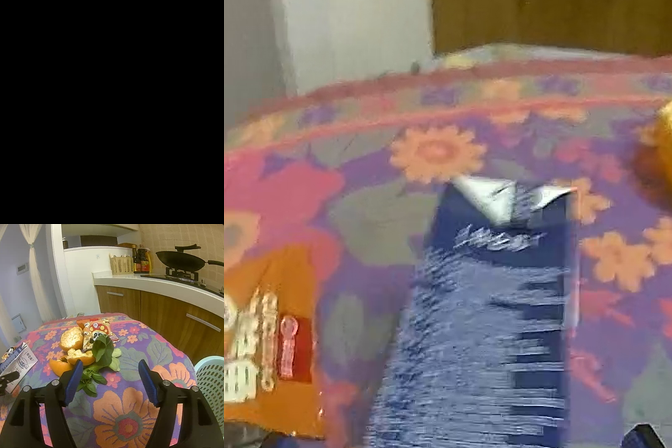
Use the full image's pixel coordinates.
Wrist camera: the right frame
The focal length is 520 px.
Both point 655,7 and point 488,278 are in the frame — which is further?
point 655,7

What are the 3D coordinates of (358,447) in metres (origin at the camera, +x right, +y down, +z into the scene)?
(-0.028, 0.067, 0.144)

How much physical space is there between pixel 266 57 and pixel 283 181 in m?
0.396

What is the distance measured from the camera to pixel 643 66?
349 mm

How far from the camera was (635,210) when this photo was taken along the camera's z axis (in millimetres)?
221

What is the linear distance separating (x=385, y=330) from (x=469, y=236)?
0.068 m

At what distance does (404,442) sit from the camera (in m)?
0.084

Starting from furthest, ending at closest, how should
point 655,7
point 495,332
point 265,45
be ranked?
1. point 265,45
2. point 655,7
3. point 495,332

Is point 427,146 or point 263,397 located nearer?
point 263,397

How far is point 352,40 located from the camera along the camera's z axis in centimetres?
62.6

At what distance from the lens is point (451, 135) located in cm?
27.9

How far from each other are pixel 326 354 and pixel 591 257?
0.109 m

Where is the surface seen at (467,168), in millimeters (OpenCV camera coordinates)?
(9, -28, 254)

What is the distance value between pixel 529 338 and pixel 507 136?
0.618 feet

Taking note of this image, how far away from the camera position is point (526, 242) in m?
0.123

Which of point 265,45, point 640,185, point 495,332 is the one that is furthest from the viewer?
point 265,45

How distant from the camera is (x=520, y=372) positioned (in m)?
0.095

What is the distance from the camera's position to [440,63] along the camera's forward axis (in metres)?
0.365

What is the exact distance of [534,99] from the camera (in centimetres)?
30.9

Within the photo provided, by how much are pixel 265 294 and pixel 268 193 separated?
93 mm

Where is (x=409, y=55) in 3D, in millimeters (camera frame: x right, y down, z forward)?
(-56, -246, 719)

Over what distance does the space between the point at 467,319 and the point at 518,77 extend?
0.262 metres
